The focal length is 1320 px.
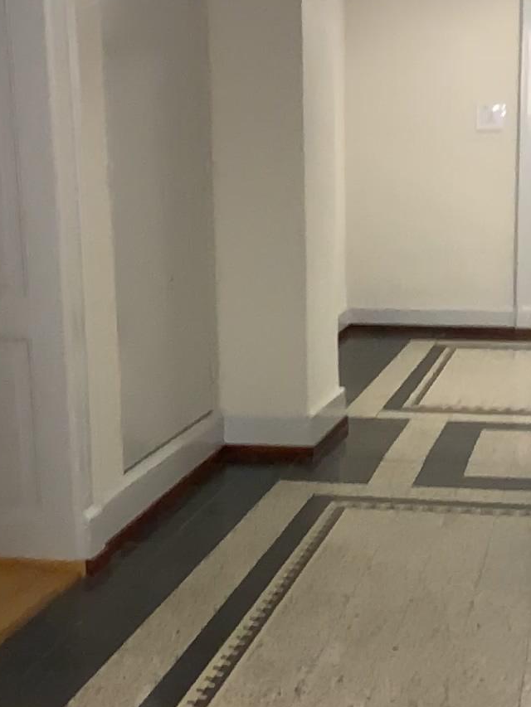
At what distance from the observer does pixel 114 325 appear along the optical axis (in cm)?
492

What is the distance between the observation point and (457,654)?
382 cm

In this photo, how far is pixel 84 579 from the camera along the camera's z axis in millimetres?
4495

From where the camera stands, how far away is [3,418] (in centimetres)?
459

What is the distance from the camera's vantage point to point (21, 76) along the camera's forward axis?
437 cm

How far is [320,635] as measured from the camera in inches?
156

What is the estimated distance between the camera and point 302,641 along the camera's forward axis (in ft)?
12.9
